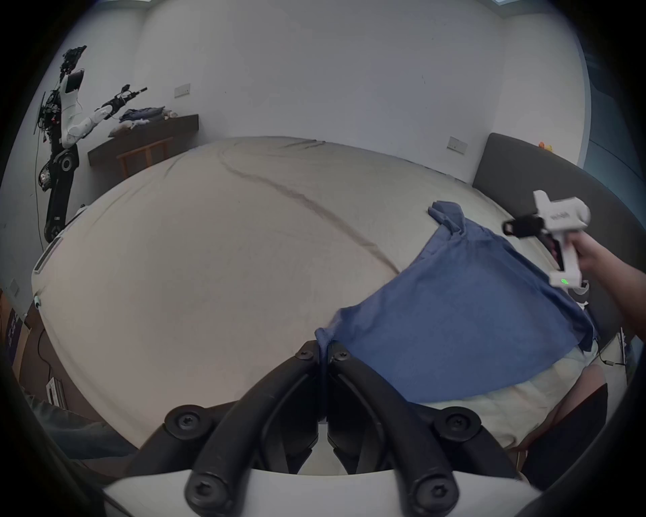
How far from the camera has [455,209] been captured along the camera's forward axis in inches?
17.05

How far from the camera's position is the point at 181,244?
0.24 metres

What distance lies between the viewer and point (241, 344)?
0.15 m

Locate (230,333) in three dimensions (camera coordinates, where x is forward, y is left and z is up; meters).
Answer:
(0.161, 0.089, -0.070)

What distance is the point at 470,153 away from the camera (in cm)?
104.1

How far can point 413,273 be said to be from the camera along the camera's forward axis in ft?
0.79

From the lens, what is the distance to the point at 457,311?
20.3 centimetres

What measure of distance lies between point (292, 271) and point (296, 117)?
1.29 metres

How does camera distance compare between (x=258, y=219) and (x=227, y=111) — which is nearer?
(x=258, y=219)

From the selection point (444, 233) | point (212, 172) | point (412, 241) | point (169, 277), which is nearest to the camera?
point (169, 277)

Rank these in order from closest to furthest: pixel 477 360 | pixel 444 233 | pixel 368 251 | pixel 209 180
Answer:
pixel 477 360 → pixel 368 251 → pixel 444 233 → pixel 209 180

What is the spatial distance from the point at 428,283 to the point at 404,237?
0.12 m

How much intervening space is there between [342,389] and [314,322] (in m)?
0.12

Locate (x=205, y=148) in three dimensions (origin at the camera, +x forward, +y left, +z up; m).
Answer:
(0.822, 0.659, 0.619)

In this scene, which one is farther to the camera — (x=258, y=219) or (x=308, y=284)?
(x=258, y=219)

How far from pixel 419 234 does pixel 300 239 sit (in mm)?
239

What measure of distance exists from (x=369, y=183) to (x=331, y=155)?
375 mm

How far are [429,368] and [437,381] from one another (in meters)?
0.02

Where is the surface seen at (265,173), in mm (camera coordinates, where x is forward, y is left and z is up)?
(506, 168, 249)

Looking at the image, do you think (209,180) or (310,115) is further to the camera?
(310,115)

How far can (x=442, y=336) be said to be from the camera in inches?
6.95

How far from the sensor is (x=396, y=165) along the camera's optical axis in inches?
35.74

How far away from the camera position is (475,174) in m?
1.11
